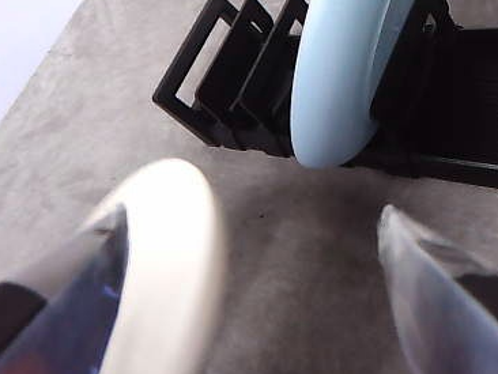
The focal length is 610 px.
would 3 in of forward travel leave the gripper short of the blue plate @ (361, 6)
Yes.
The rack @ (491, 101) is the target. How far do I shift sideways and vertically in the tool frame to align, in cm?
Right 15.6 cm, down 7.1 cm.
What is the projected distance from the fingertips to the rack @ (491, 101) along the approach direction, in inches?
10.5 in.
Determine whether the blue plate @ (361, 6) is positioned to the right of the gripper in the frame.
Yes.
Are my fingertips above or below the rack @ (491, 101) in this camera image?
Below.
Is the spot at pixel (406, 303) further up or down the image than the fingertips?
Down.
